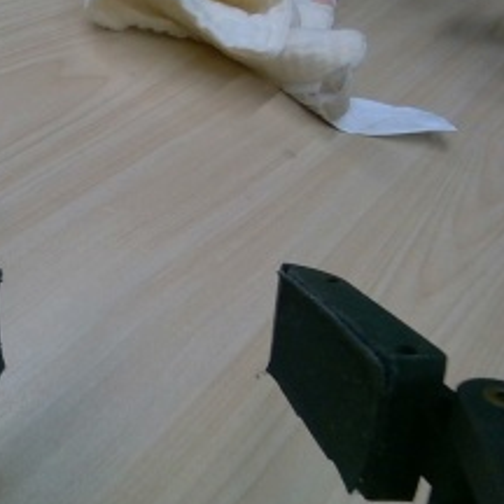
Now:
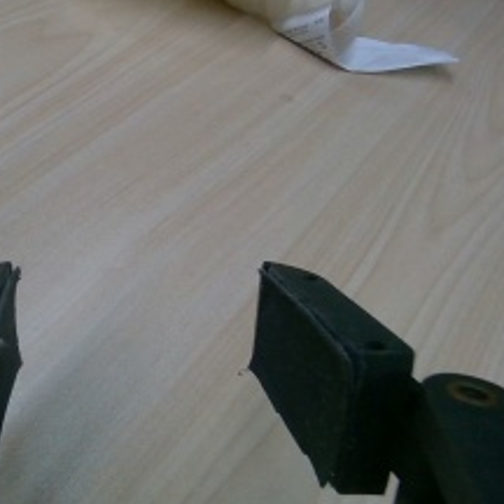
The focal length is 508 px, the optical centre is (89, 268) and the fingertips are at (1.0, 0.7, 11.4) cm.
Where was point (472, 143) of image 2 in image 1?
[464, 210]
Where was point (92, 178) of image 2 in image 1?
[98, 220]
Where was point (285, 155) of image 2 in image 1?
[284, 210]
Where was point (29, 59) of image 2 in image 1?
[45, 97]
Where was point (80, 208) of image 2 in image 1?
[85, 249]
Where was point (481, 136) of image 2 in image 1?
[472, 204]
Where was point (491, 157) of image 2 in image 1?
[481, 225]
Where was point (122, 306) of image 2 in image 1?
[120, 349]
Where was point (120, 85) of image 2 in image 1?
[130, 129]
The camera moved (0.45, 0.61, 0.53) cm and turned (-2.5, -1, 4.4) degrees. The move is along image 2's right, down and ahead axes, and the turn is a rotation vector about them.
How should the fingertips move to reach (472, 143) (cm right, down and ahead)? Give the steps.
In image 1: (464, 210)
Lens distortion: small, but the shift is too small to rely on once the turn is undone
Depth ≈ 22.7 cm
Right of the camera ≈ 17.3 cm
Down from the camera ≈ -5.7 cm
From the fingertips = (right, down, depth) - fingertips = (17.3, -5.7, 22.7) - (1.0, 0.7, 11.4) = (16.3, -6.4, 11.3) cm
If I closed now, would that point be between the fingertips? no
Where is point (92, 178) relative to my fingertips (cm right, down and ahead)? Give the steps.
In image 1: (98, 220)
Lens distortion: small
With the camera's turn undone = (98, 220) rotated by (2.5, 1, -4.4) degrees = (102, 197)
Disparity in y = 197 - 178 = 19 px
Pixels from centre = 197 - 268 = -71 px
Depth = (focal length * move down - pixels from centre * move ahead) / disparity = (508 * 0.61 - (-71) * 0.53) / 19 = (309.88 - (-37.63)) / 19 = 347.51 / 19 = 18.3 cm
Right of the camera = (x - centre x) * depth / focal length = (92 - 89) * 18.3 / 508 = 0.1 cm
Down from the camera = (y - centre y) * depth / focal length = (178 - 268) * 18.3 / 508 = -3.2 cm
From the fingertips = (right, down, depth) - fingertips = (0.1, -3.2, 18.3) - (1.0, 0.7, 11.4) = (-0.9, -3.9, 6.9) cm
If I closed now, would that point be between the fingertips? no
